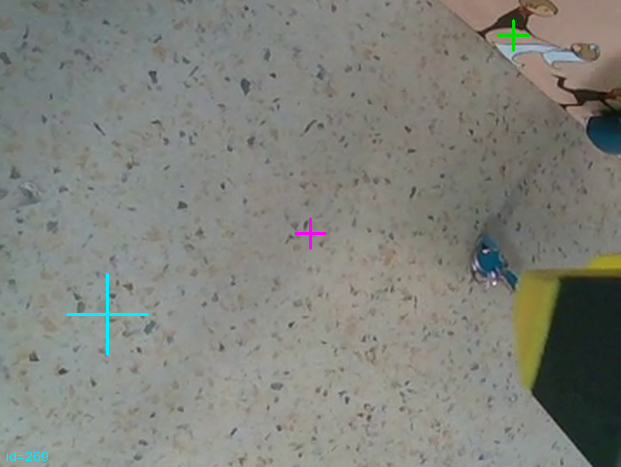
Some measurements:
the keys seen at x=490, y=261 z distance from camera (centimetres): 25.8
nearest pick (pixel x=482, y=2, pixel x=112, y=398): pixel x=112, y=398
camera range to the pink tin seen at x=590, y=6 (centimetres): 20.6
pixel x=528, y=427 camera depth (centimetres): 28.5
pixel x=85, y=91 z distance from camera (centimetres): 17.6
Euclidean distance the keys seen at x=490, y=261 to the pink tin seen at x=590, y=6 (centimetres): 9.7
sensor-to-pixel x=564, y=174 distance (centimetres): 28.5
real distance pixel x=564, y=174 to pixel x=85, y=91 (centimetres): 19.8
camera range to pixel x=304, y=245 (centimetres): 21.5
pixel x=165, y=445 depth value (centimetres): 19.4
